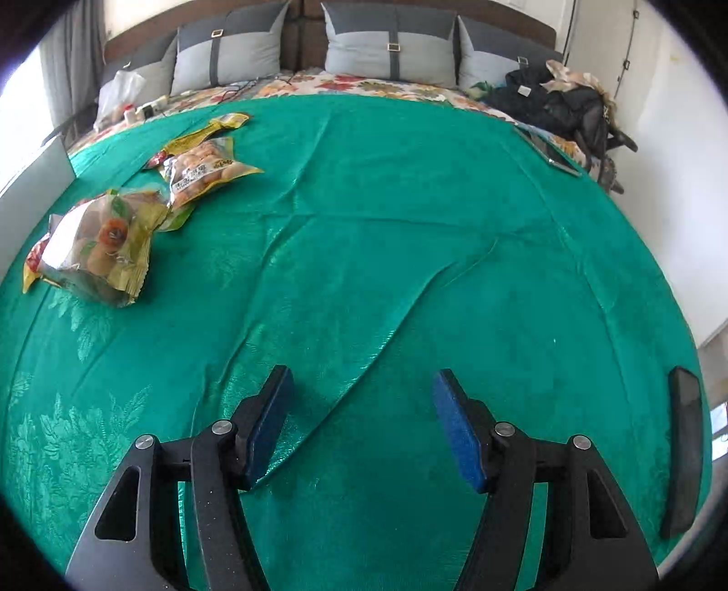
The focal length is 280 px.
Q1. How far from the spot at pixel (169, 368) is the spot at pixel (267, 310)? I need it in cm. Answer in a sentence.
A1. The real-world distance between the spot at pixel (267, 310) and the spot at pixel (169, 368) is approximately 6.2 centimeters.

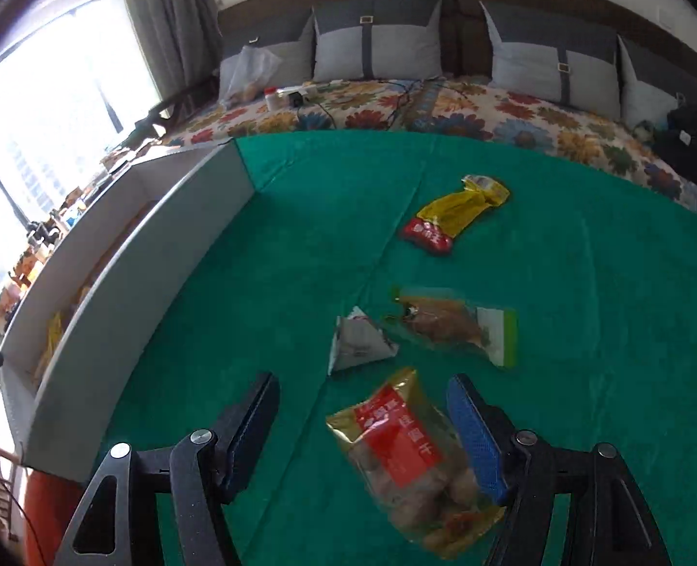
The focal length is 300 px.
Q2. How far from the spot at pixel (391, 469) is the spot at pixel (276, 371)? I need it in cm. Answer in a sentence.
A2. The real-world distance between the spot at pixel (276, 371) and the spot at pixel (391, 469) is approximately 13.7 centimeters.

